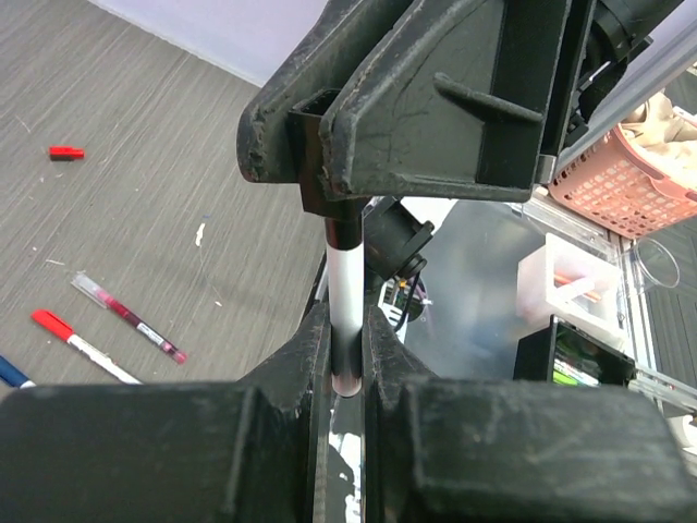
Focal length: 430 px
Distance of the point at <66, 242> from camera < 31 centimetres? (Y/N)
N

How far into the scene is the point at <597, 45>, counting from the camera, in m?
0.187 metres

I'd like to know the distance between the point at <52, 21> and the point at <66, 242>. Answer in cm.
34.2 centimetres

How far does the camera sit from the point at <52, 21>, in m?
0.574 metres

